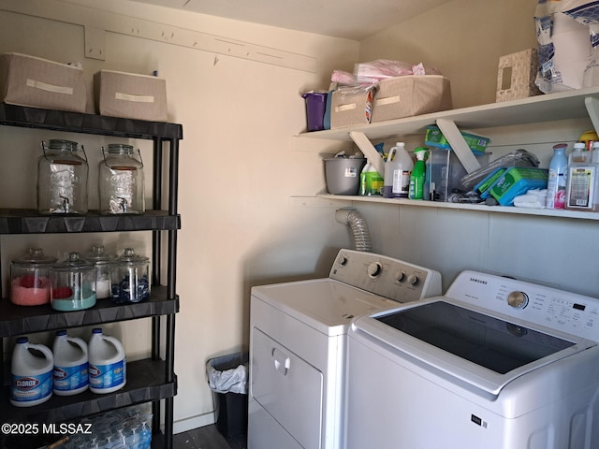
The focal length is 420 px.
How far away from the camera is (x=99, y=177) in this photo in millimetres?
1874

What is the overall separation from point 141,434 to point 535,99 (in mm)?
2025

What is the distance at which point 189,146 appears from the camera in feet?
6.95

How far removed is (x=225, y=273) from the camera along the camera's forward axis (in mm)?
2297

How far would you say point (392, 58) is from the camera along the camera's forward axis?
2.32m

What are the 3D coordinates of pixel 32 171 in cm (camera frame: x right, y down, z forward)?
(-114, -22, 179)

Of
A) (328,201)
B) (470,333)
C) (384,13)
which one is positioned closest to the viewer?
(470,333)

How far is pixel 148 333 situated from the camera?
2.11 meters

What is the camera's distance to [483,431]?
101 centimetres

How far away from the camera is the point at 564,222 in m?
1.58

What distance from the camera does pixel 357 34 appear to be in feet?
7.96

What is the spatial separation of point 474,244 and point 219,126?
1374 mm

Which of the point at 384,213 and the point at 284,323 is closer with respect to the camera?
the point at 284,323

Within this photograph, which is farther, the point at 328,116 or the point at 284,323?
the point at 328,116

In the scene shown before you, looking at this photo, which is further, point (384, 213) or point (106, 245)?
point (384, 213)

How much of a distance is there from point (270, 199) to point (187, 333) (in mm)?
850

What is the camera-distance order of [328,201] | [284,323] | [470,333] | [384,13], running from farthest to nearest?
[328,201] > [384,13] > [284,323] > [470,333]

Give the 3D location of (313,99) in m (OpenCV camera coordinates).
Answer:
(0.08, -0.69, 2.33)

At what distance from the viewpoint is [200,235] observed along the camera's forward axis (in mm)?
2199

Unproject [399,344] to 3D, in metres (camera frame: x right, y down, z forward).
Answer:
(0.30, 0.36, 1.26)

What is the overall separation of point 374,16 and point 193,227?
1426mm

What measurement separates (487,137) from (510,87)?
1.33 ft

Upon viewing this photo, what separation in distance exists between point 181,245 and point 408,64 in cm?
147
